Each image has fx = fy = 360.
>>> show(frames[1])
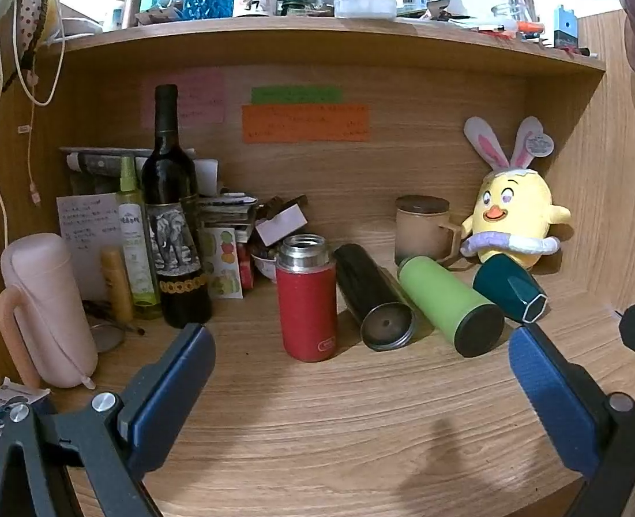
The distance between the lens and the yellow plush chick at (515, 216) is 0.487 meters.
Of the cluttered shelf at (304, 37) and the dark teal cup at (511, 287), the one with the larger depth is the dark teal cup.
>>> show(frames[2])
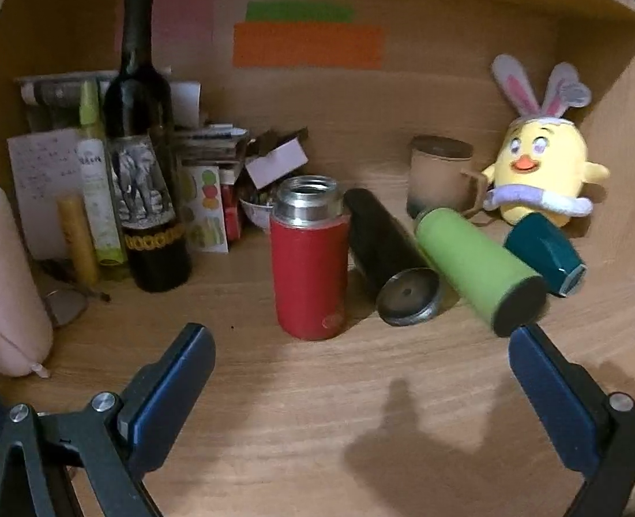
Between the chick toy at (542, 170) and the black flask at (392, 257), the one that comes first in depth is the black flask.
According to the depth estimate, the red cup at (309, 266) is 0.257 meters from the camera.
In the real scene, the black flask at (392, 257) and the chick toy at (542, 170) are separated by 0.280 meters, point to point.
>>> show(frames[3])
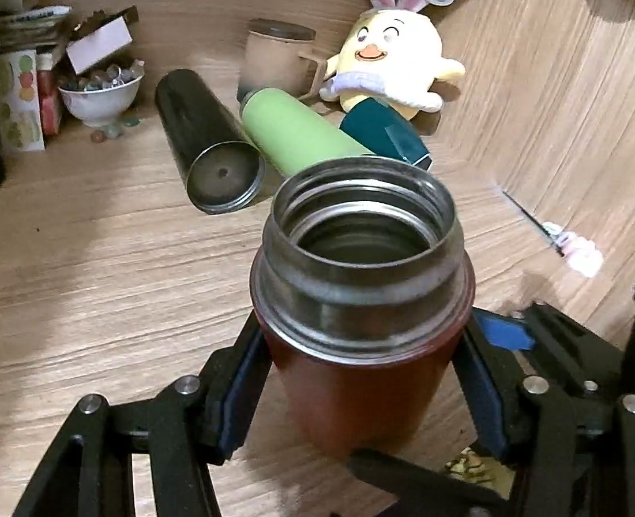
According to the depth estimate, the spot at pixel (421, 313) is 0.073 meters from the camera.
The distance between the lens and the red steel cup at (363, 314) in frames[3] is 0.070 meters.
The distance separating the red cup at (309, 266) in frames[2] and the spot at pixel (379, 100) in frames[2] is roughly 0.322 meters.
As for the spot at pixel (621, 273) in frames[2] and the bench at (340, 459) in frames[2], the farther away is the spot at pixel (621, 273) in frames[2].
